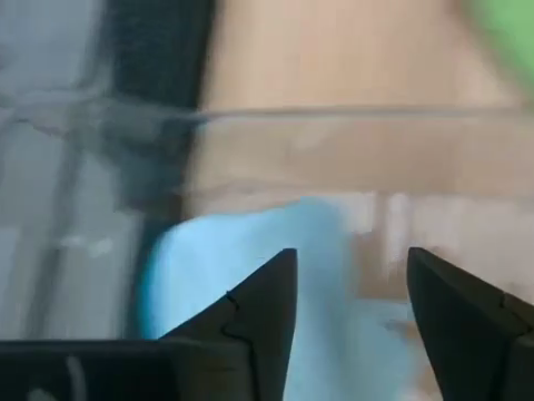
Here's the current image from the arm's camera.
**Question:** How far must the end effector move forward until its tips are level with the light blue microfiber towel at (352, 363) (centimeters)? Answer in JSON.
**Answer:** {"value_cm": 4.2}

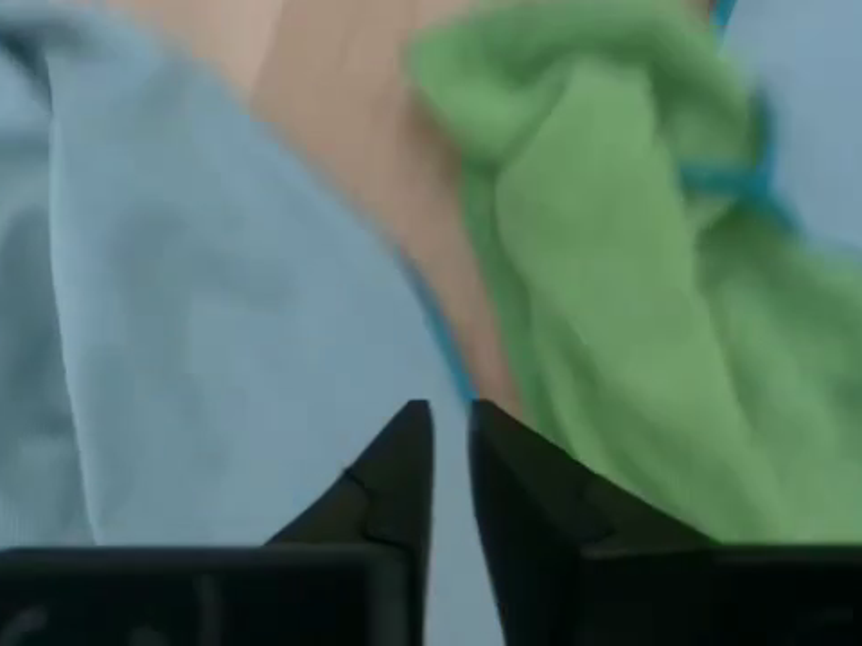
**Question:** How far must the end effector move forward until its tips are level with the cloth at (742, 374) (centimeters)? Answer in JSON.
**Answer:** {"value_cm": 7.2}

